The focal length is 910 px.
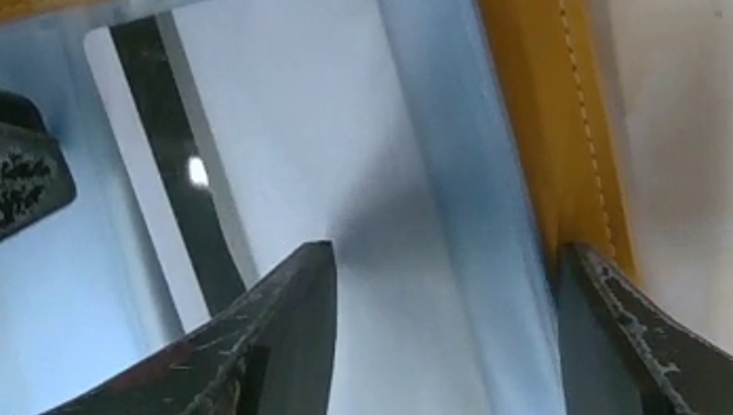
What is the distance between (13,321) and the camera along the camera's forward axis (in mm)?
196

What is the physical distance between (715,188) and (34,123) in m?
0.12

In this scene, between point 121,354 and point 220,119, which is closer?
point 220,119

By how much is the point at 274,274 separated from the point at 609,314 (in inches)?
1.76

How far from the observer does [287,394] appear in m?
0.11

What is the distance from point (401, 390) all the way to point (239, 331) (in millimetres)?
71

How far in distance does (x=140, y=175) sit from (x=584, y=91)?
83mm

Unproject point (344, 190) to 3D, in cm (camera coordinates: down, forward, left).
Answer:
(-0.3, 15.9, 0.3)

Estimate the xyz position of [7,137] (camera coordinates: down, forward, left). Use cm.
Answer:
(-1.1, 15.1, 5.6)

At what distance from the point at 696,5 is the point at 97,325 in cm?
12.8

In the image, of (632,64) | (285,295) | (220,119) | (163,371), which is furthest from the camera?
(220,119)

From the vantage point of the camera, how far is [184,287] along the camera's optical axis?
0.18m

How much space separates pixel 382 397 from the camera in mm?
171

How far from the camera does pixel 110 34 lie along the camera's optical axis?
167 mm

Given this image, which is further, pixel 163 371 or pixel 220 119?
pixel 220 119

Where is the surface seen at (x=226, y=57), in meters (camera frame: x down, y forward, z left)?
(-0.026, 0.159, 0.024)

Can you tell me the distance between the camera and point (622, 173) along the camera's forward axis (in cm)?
14.5

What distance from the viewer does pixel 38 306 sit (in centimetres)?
19.2

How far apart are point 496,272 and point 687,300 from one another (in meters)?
0.03

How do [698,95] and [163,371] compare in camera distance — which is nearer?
[163,371]

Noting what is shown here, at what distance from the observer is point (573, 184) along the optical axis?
0.485 feet

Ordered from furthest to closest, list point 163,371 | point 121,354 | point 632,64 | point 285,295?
point 121,354
point 632,64
point 285,295
point 163,371

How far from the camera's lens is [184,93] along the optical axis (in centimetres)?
16.4
